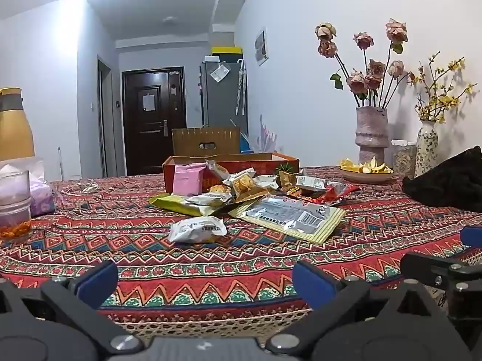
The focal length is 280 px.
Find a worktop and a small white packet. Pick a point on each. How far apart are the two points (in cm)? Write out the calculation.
Worktop: pixel (244, 281), depth ≈ 24.6 cm
Small white packet: pixel (197, 229), depth ≈ 34.0 cm
Difference across the image ≈ 6.0 cm
Depth difference = 34.0 − 24.6 = 9.4 cm
Total distance = √(difference across the image² + depth difference²) = √(6.0² + 9.4²) = 11.2 cm
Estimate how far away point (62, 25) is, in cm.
236.5
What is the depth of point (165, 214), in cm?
47.1
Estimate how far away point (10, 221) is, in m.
0.34
